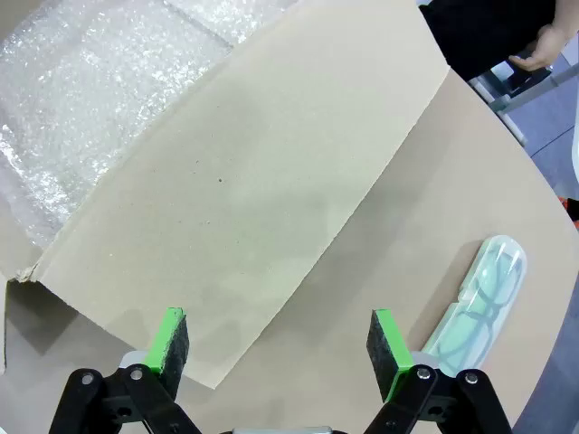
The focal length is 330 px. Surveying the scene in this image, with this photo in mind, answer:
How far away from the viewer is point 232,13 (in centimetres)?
25.5

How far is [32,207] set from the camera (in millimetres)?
202

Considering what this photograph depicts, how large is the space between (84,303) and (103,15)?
26.6 centimetres

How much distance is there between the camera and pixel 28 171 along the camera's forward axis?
0.206 meters

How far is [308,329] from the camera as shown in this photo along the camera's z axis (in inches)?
9.82

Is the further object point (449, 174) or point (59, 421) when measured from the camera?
point (449, 174)

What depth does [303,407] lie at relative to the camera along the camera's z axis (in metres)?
0.242

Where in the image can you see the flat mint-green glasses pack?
[479,297]

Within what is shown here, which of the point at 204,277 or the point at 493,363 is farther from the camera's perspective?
the point at 493,363

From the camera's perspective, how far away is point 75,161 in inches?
8.51

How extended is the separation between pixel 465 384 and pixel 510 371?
317 mm

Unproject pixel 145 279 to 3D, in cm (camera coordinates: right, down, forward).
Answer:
(-7.5, 2.9, 15.7)

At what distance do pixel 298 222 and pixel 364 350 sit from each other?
0.135 metres

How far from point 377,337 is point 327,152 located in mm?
122

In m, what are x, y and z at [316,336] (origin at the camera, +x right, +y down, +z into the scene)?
(0.021, 0.090, 0.250)

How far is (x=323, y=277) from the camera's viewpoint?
0.256 meters

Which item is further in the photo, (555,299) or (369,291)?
(555,299)

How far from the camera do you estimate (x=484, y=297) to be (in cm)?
26.8
